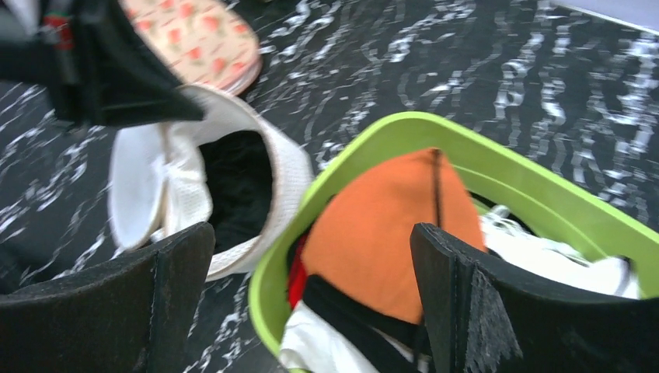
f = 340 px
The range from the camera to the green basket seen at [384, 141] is 0.37 meters.
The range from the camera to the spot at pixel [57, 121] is 0.23 meters.
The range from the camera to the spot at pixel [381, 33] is 0.49 meters.
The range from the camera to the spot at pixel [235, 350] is 0.36 meters.
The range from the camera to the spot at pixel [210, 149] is 0.37 meters.
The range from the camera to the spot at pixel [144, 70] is 0.24 meters.
